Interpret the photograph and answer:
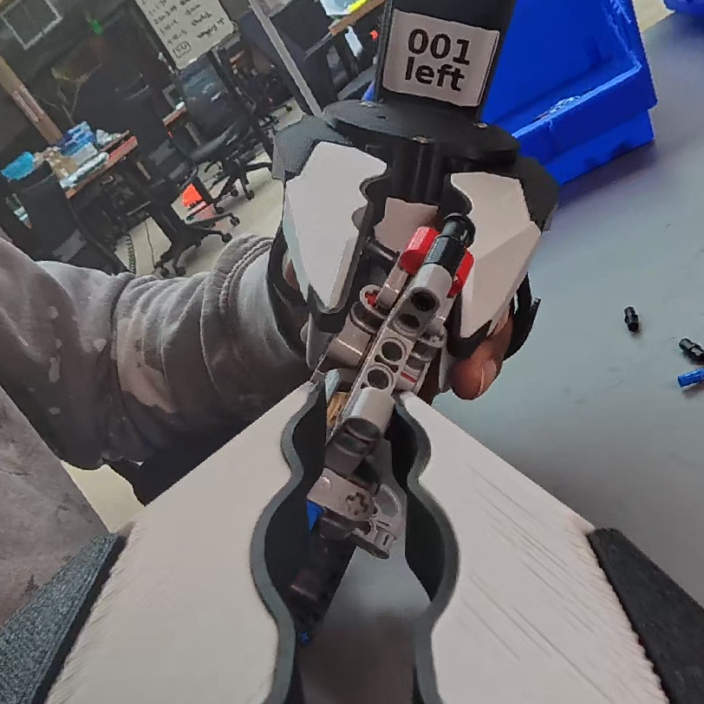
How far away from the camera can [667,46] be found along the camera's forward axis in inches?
25.93

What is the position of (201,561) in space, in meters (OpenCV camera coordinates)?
(-0.019, 0.028, 0.087)

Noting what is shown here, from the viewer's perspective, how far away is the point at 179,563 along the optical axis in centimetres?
8.7

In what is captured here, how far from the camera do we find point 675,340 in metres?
0.309

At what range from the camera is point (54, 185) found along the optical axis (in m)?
3.678

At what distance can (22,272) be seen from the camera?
44.6 cm

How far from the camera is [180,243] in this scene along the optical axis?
5067 mm

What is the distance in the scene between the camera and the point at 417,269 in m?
0.158

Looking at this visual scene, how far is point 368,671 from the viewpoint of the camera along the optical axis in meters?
0.244

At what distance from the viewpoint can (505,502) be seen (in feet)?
0.324
